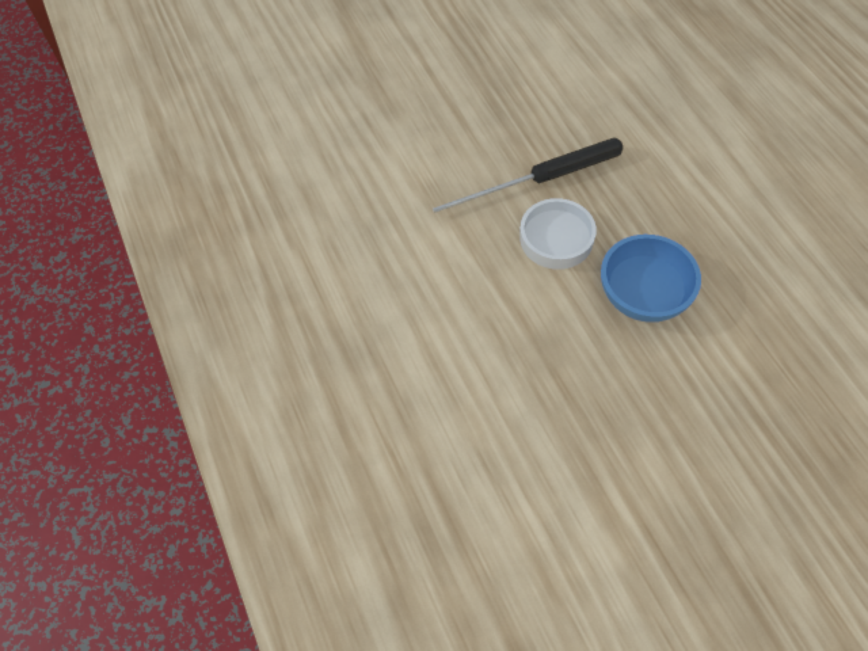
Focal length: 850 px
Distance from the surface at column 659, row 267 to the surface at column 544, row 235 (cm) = 8.8
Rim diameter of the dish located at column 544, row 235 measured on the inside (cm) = 5.0
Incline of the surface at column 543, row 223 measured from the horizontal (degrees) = 0
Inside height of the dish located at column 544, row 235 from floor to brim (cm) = 1.0
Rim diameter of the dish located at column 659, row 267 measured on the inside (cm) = 6.3
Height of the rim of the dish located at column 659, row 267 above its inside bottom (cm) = 1.6
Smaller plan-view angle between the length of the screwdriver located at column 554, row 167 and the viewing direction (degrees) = 71
